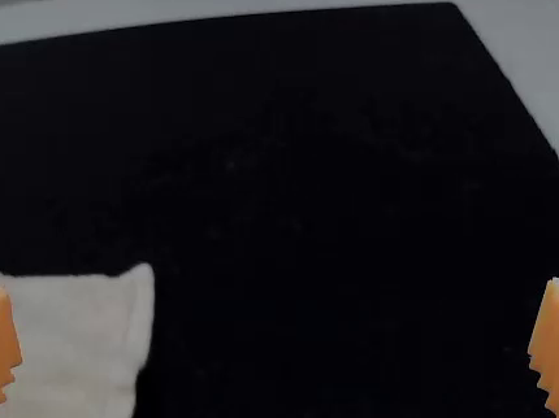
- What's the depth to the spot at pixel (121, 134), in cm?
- 59.8 centimeters
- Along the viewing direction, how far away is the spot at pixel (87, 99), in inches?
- 26.3 inches
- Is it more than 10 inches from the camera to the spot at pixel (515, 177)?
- yes
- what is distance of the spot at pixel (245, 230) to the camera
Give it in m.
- 0.465 meters
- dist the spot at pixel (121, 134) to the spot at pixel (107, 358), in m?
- 0.291 meters
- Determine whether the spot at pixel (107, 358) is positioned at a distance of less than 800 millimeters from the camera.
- yes
